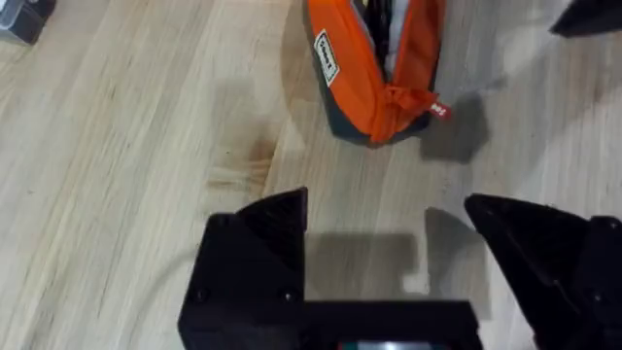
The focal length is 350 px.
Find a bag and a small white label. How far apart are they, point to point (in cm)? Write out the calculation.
Bag: at (362, 87), depth ~ 23.2 cm
Small white label: at (323, 47), depth ~ 26.1 cm
Offset across the image ~ 4.4 cm
Depth offset = 26.1 - 23.2 = 2.9 cm
Total distance = sqrt(offset across the image**2 + depth offset**2) = sqrt(4.4**2 + 2.9**2) = 5.3 cm
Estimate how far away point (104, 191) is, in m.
0.282
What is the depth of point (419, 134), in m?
0.293
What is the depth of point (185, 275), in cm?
26.6
